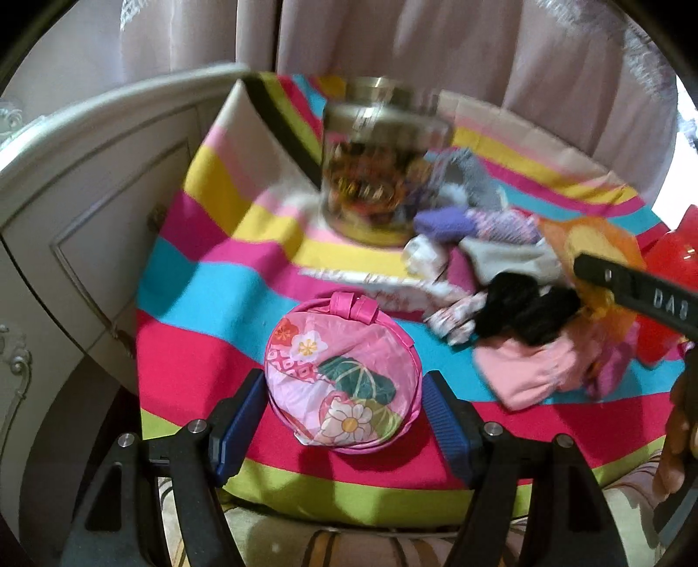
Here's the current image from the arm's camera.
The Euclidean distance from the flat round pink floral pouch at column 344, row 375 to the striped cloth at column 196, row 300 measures 12.9 centimeters.
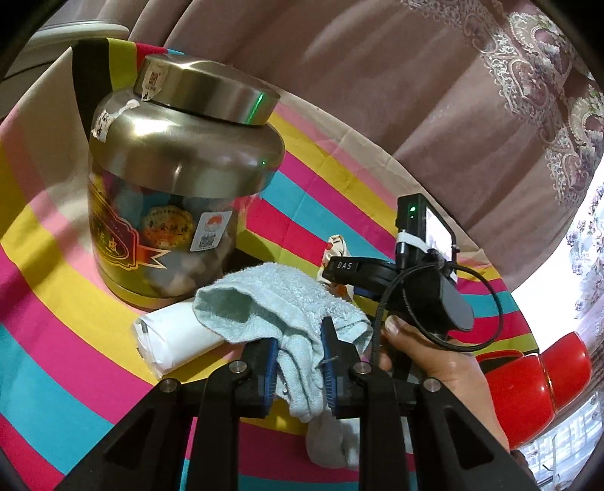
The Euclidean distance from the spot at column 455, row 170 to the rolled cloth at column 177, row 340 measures 52.0 centimeters.
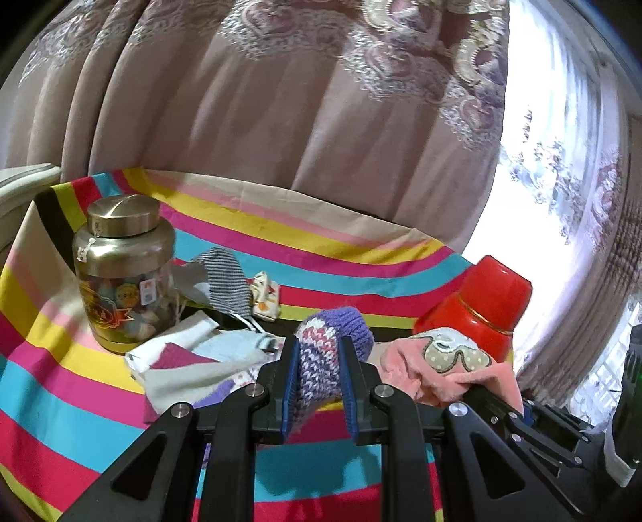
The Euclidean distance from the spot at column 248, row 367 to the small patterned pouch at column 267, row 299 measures 18.9 centimeters.
